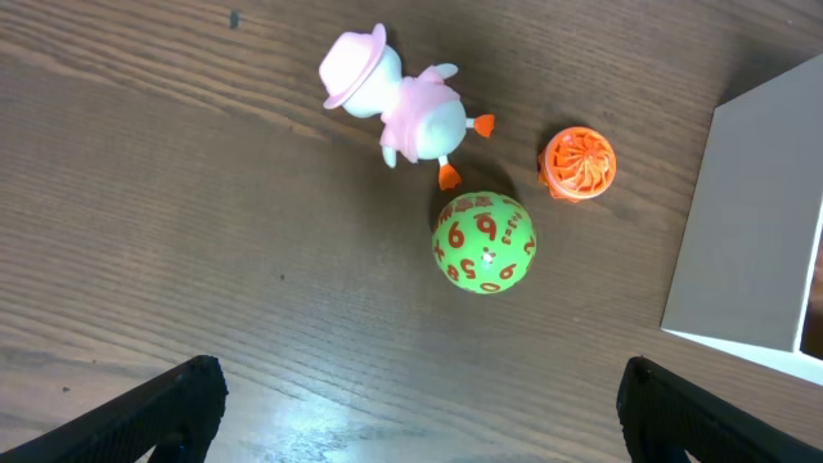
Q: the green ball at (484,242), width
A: 6.3 cm
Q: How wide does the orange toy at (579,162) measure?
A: 5.5 cm
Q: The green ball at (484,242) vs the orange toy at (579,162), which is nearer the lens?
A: the green ball
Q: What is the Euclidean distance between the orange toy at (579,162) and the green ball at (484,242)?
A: 10.7 cm
